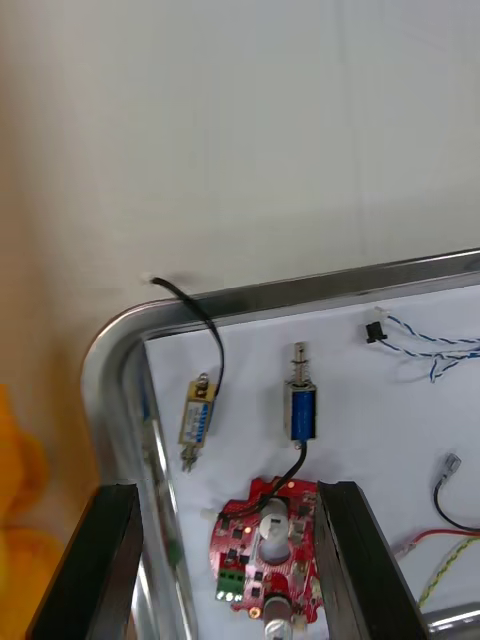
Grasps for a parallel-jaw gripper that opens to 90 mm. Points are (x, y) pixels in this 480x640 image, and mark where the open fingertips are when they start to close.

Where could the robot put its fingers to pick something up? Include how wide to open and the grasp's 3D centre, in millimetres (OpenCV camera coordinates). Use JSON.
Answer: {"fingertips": [[265, 393], [330, 395]], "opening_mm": 36, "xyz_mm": [37, 46, 212]}

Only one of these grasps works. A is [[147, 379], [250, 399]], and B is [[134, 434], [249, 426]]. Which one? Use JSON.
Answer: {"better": "A", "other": "blocked"}

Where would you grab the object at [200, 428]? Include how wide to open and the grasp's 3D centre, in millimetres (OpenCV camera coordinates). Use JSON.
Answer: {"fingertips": [[161, 399], [229, 411]], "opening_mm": 37, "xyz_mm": [-18, 50, 206]}

